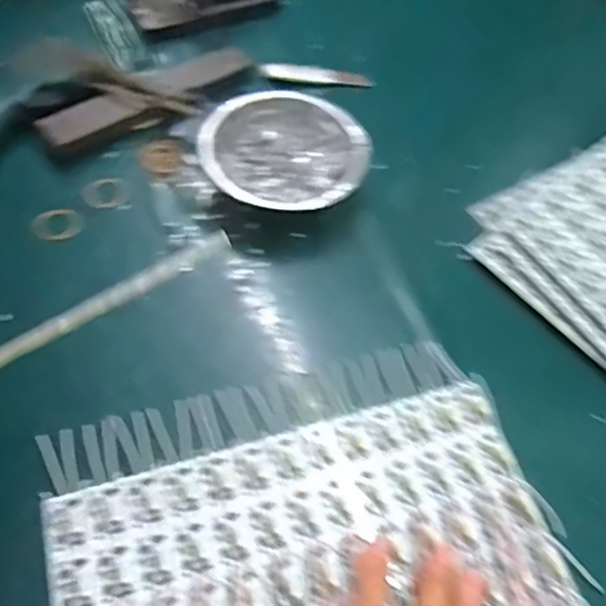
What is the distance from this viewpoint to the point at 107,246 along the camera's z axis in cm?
47.1

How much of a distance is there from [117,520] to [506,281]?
1.059 feet

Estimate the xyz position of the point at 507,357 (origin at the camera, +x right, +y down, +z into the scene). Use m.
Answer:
(0.149, 0.039, 0.435)

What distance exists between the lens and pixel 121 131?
1.686 feet

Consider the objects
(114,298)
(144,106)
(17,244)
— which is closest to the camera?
(114,298)

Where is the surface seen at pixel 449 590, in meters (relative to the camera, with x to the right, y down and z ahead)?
(0.082, 0.161, 0.335)

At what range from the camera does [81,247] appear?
1.532 feet

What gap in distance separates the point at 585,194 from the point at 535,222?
5.7 cm

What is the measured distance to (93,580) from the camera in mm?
340

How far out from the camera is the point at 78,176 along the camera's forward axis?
1.617 ft

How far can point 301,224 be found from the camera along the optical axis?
48.7cm

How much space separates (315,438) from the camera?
39.3cm

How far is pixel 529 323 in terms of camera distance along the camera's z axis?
45.0 cm

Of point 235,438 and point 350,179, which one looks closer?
point 235,438

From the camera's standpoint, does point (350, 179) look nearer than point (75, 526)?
No

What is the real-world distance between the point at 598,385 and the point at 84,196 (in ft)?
1.372

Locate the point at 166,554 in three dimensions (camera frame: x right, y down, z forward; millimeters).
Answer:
(-80, 147, 350)

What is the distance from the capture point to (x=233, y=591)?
0.339m

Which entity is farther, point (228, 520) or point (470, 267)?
point (470, 267)

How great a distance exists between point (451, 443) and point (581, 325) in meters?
0.133

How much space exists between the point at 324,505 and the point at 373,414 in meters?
0.070

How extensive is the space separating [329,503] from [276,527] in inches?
1.41

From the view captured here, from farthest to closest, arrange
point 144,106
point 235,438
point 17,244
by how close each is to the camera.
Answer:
point 144,106 → point 17,244 → point 235,438
